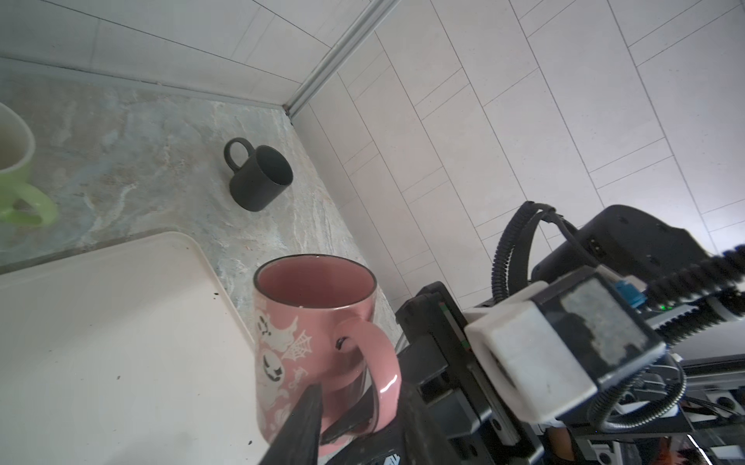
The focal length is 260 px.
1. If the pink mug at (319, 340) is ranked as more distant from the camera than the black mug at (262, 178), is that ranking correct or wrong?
wrong
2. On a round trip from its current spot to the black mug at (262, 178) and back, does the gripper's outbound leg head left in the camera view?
yes
